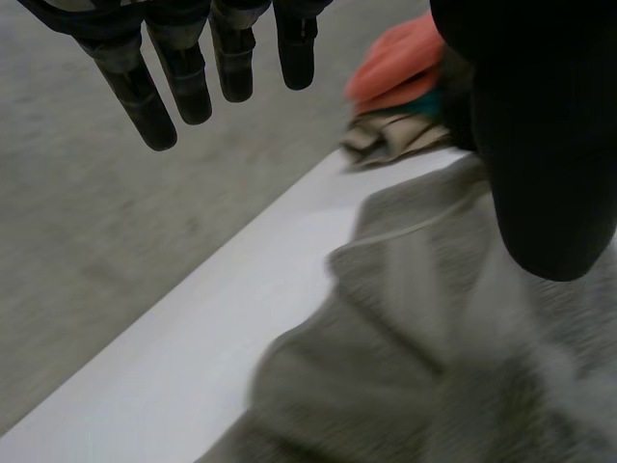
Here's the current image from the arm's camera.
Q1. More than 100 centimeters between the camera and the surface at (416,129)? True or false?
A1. False.

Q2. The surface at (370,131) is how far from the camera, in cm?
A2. About 59 centimeters.

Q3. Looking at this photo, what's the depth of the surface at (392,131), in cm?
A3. About 55 centimeters.

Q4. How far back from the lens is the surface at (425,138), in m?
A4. About 0.55 meters.

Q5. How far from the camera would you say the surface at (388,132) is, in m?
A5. About 0.56 meters.

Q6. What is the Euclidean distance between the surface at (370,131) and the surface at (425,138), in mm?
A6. About 88 millimeters.

